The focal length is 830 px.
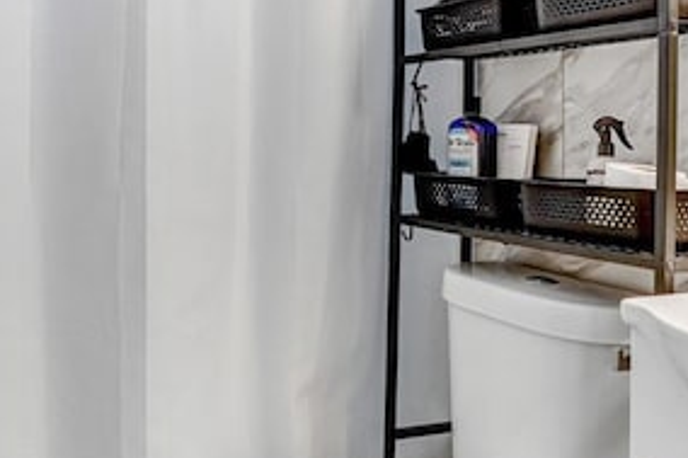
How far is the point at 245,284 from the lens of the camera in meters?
1.65

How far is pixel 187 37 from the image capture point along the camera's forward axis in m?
1.50

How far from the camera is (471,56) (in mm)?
1569

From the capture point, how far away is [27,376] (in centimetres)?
145

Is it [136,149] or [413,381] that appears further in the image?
[413,381]

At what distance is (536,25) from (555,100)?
0.24 m

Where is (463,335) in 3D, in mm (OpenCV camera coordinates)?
(209, 185, 1560)

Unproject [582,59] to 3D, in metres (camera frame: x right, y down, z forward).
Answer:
(0.44, -0.32, 1.56)

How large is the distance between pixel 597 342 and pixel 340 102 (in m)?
0.68

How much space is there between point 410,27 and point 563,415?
2.79ft

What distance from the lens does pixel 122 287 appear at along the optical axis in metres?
1.50

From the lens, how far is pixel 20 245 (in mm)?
1408

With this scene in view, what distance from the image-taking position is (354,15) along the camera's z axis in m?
1.70

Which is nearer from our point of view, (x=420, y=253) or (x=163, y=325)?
(x=163, y=325)

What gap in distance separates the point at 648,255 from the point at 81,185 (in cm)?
93

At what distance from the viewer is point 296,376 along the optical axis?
173cm

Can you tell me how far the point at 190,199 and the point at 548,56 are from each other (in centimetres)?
75

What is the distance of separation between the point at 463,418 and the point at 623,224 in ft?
1.69

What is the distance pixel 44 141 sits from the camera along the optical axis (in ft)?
4.64

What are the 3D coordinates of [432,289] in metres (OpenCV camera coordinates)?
(0.19, 0.13, 1.89)

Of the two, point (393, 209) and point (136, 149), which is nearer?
point (136, 149)
